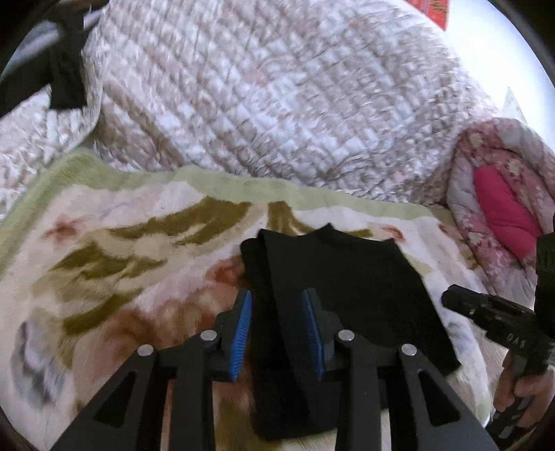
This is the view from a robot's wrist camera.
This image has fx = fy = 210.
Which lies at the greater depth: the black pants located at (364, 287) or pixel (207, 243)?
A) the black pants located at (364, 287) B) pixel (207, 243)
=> B
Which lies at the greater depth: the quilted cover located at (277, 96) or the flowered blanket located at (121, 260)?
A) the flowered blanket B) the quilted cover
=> B
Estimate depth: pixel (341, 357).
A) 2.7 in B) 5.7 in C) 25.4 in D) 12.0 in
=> A
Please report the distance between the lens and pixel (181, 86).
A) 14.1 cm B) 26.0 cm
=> B
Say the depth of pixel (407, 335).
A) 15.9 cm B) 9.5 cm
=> A
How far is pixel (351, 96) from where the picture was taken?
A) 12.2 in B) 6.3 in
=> A
